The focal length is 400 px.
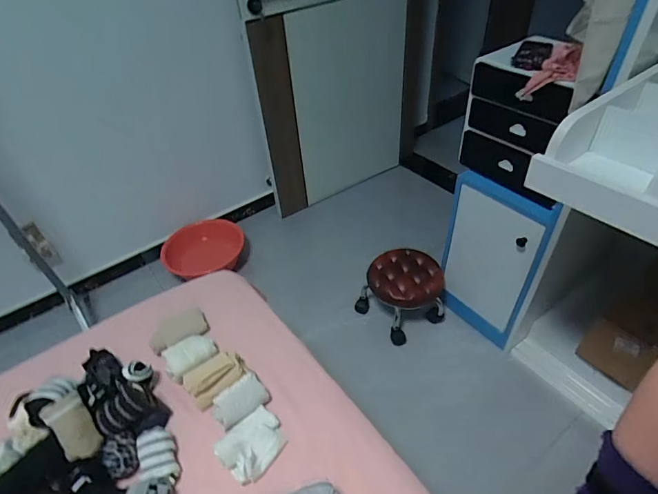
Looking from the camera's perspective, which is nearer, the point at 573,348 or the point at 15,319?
the point at 573,348

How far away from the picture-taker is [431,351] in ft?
4.83

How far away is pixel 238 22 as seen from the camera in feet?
5.21

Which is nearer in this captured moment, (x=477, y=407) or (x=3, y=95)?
(x=477, y=407)

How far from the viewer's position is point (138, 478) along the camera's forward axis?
64.4 centimetres

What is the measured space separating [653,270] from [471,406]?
689 millimetres

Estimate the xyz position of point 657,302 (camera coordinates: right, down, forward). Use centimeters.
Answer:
(98.2, 16.6, 119.2)

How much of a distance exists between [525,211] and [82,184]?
80.82 inches

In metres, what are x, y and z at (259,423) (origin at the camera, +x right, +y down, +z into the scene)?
(-0.122, 0.310, 0.700)

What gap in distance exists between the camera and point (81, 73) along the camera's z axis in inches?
64.40

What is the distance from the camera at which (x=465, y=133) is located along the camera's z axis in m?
1.17

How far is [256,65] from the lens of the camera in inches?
70.05

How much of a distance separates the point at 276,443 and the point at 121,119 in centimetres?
170.1

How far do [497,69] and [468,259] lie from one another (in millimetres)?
628

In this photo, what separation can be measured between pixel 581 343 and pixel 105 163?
2.21 m

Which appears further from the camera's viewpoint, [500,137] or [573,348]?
[573,348]

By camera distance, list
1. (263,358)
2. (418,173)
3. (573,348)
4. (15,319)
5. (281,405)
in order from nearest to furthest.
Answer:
(281,405), (263,358), (573,348), (15,319), (418,173)

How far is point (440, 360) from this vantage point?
144.7 cm

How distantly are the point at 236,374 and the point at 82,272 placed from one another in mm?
1360

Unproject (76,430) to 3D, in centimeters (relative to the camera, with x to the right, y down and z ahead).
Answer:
(-39.7, 28.7, 62.6)

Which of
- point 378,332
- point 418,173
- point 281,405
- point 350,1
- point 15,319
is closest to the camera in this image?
point 281,405

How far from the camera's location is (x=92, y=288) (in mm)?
1803

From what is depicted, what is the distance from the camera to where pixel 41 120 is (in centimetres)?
176.2
